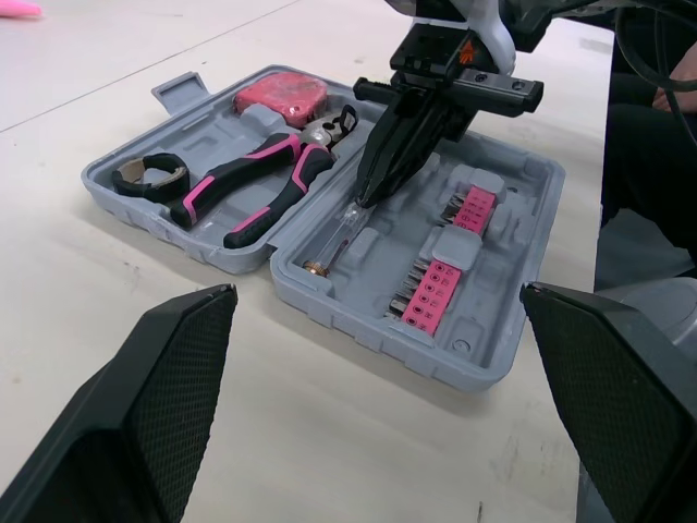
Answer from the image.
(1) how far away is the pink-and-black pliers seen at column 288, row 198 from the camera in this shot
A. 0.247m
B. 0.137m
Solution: A. 0.247m
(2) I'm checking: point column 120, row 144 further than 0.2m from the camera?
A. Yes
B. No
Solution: A. Yes
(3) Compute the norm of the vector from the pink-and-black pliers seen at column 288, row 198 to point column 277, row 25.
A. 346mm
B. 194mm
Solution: A. 346mm
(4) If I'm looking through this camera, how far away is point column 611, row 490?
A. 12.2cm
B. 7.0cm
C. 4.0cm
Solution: B. 7.0cm
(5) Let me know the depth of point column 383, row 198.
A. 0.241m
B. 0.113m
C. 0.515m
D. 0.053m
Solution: A. 0.241m
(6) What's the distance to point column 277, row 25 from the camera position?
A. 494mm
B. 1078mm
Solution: A. 494mm
